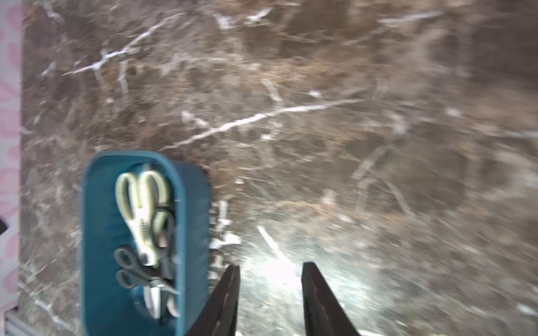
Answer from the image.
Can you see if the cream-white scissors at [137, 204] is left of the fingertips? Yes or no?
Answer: yes
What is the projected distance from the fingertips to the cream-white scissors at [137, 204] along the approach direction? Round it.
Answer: roughly 6 inches
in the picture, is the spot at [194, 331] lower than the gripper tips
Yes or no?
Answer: yes
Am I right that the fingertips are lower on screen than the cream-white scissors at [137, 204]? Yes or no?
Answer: yes
